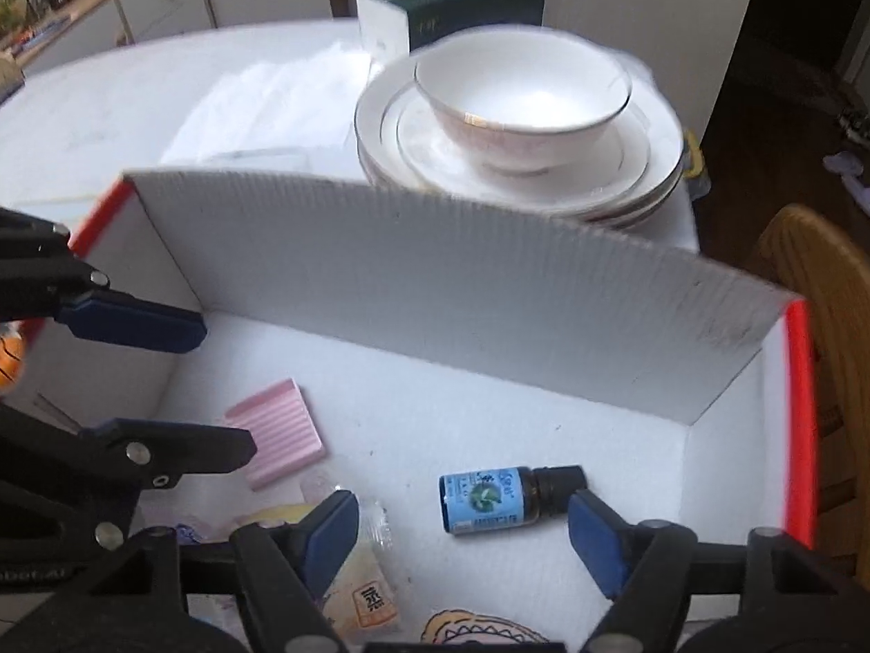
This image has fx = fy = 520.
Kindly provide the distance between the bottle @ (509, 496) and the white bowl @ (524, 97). 22.6 centimeters
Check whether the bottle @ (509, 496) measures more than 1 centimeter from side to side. yep
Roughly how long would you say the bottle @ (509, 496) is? 6.0 centimeters
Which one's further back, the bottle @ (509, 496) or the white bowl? the white bowl
